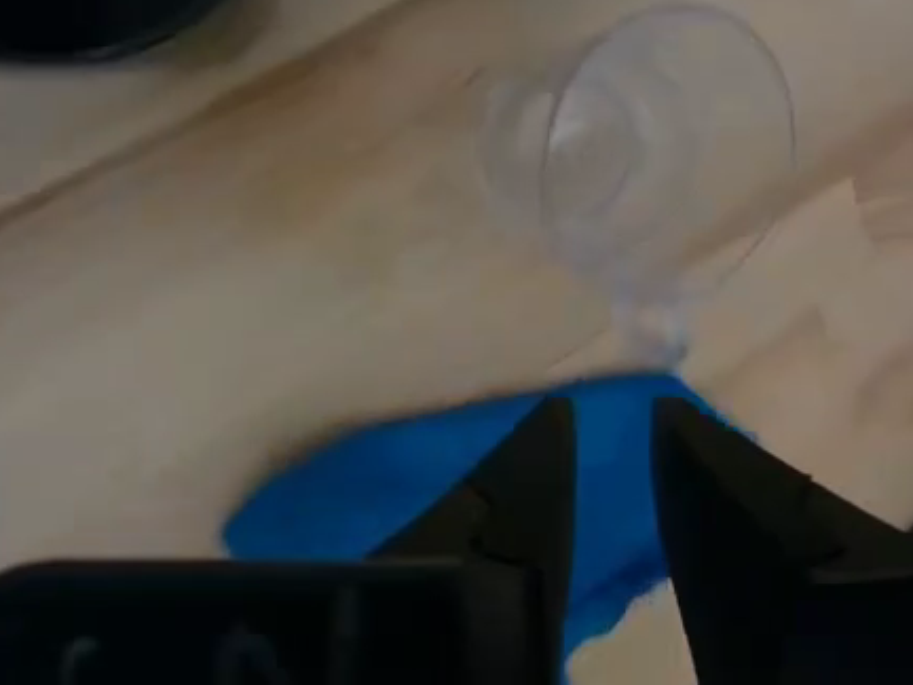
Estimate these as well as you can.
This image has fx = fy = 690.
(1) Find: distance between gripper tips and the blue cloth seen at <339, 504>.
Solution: 162 mm
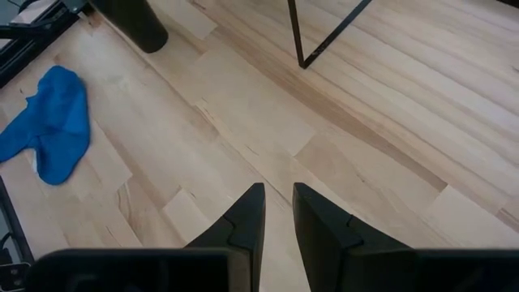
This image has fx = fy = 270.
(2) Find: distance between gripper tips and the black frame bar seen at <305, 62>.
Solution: 330 mm
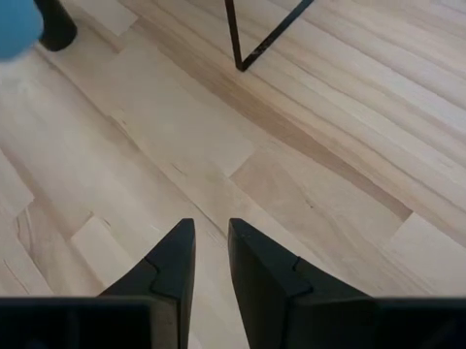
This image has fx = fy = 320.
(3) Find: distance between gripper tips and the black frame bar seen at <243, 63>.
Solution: 329 mm
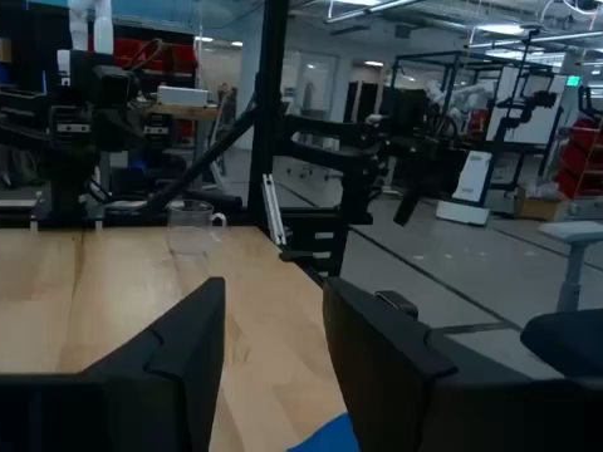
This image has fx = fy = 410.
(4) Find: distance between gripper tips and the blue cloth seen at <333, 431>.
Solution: 276 mm
